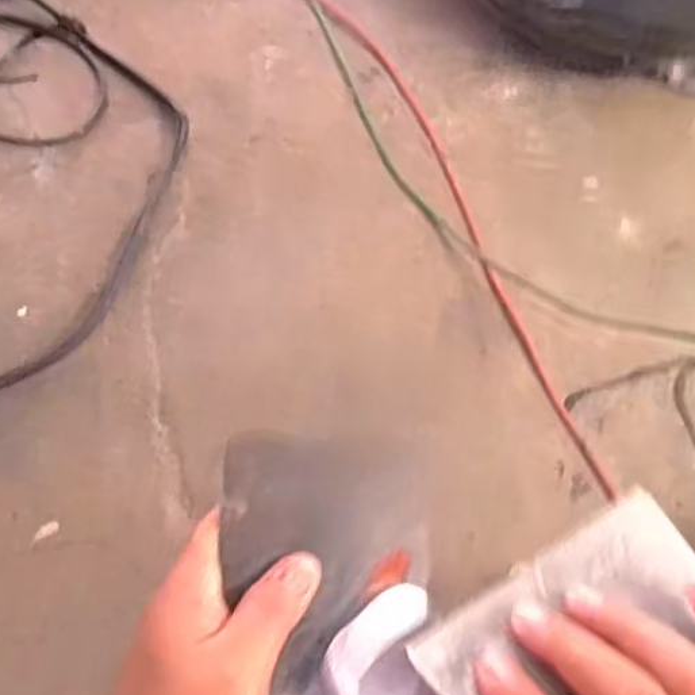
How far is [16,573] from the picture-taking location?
1410mm

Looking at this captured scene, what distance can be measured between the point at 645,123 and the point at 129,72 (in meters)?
1.277

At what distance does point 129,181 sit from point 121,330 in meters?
0.373

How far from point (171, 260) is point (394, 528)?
4.648ft

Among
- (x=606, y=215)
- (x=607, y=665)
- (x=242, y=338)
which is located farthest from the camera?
(x=606, y=215)

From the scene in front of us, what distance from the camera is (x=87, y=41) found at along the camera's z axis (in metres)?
1.913

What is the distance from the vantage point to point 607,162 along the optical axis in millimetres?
1971

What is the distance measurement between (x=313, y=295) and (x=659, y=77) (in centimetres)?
109.1

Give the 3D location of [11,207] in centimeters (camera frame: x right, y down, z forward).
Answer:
(-74.7, -31.1, 169.1)

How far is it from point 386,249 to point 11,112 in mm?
926

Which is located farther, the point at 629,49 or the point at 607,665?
the point at 629,49

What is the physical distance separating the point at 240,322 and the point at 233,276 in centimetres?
11.1

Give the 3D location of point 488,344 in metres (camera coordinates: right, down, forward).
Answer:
(0.288, -0.011, 1.729)

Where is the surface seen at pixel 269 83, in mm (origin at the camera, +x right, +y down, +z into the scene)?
(-197, -650, 1928)

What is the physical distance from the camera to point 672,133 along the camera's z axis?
2.052 m

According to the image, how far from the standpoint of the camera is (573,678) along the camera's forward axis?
0.319m

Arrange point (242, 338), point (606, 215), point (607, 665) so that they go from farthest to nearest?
point (606, 215) > point (242, 338) > point (607, 665)

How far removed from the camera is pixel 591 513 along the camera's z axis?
161.6 centimetres

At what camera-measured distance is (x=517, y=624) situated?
342 mm

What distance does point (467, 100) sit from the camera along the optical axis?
1.999 m

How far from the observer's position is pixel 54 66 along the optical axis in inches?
73.94

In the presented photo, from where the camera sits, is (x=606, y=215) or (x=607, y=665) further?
(x=606, y=215)
